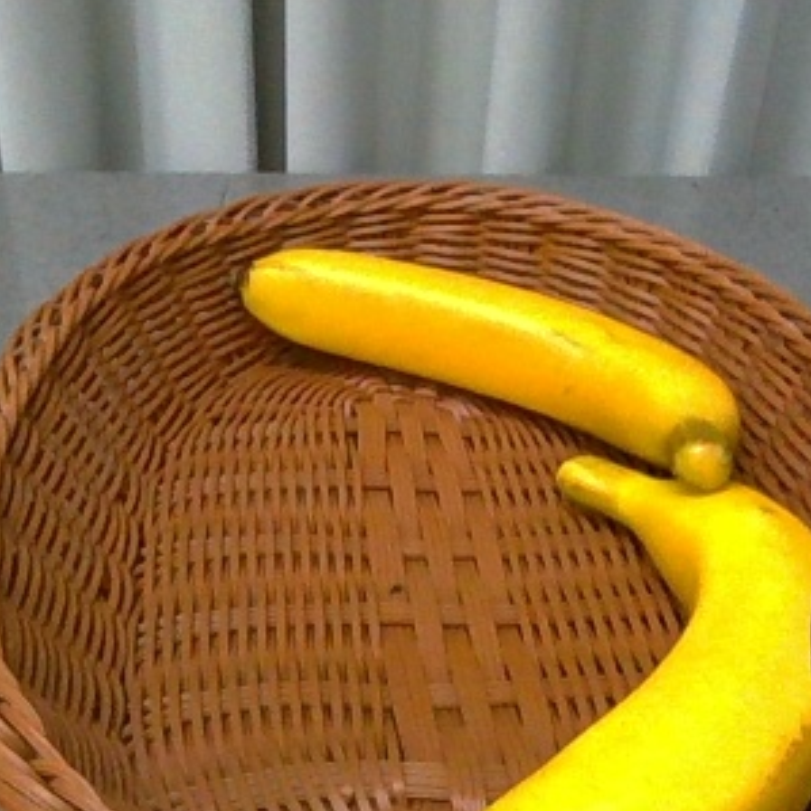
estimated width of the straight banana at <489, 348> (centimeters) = 4
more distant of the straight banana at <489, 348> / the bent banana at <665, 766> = straight banana
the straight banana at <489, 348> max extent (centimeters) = 17
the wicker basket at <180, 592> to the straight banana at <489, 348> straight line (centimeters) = 14
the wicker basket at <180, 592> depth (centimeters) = 31
